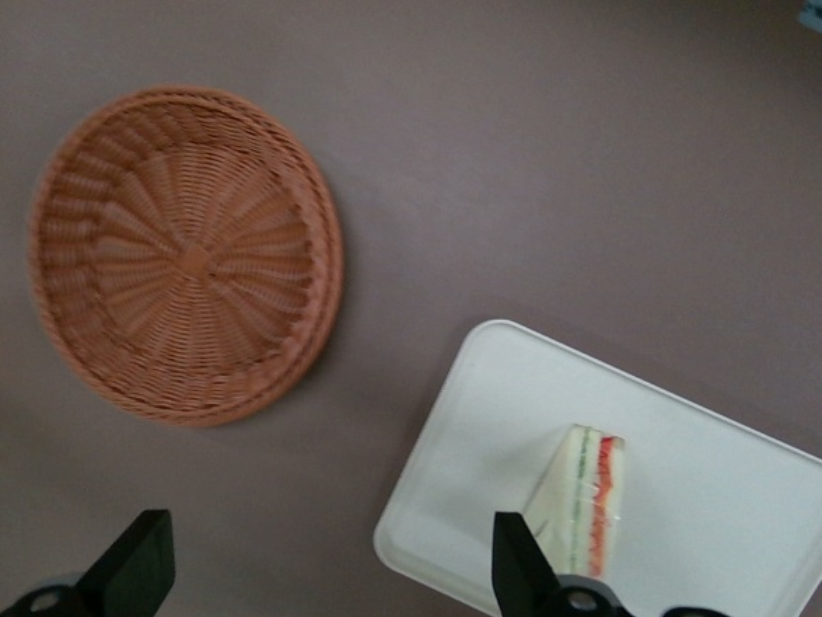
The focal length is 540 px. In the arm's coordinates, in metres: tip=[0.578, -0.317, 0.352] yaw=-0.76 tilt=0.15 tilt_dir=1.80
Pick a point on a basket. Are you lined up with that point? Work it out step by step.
Basket: pixel (185, 255)
Spot straight below the gripper: (409, 367)
Offset right in the picture ≈ -0.209 m
Offset up in the picture ≈ 0.107 m
Picture right, in the arm's axes = (cos(yaw), sin(yaw)) = (cos(-0.76), sin(-0.76)) = (0.725, -0.689)
Picture up, in the arm's axes = (-sin(yaw), cos(yaw)) = (0.689, 0.725)
Move = offset right × picture right + offset up × picture up = -0.209 × (0.725, -0.689) + 0.107 × (0.689, 0.725) = (-0.078, 0.222) m
New position = tip + move = (0.578, -0.317) + (-0.078, 0.222) = (0.500, -0.095) m
Distance to move = √((-0.078)² + 0.222²) = 0.235 m
Lined up (within 0.02 m)? 0.235 ≥ 0.02, so no
